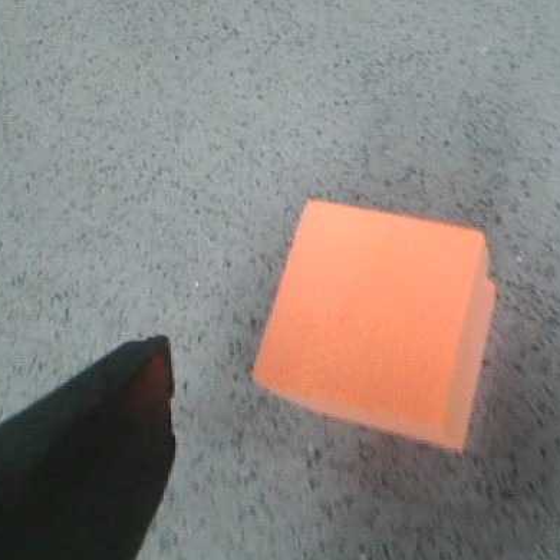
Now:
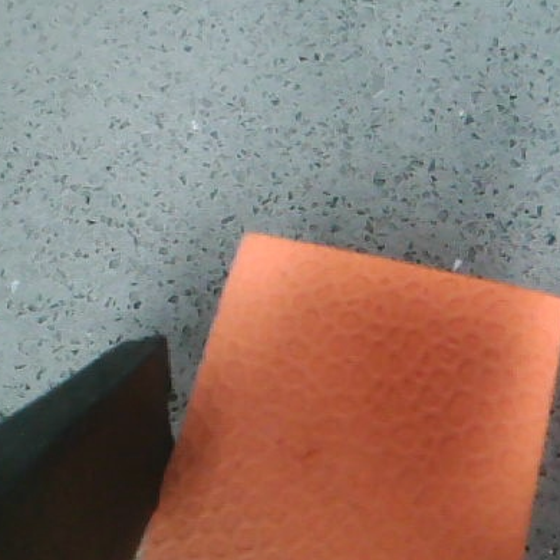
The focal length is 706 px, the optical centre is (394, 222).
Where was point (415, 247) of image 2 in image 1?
hidden
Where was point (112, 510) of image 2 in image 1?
on the gripper
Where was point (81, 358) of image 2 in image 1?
[192, 298]
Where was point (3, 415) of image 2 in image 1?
[143, 333]
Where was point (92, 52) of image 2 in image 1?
[195, 99]
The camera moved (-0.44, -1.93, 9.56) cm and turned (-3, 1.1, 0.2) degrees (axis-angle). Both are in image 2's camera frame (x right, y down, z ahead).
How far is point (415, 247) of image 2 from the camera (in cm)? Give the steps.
Same point in image 1: hidden, so can't triangulate
Estimated depth: about 17.9 cm
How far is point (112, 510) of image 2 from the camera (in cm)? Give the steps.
Same point in image 1: it moves with the camera, so can't triangulate
Estimated depth: about 9.7 cm
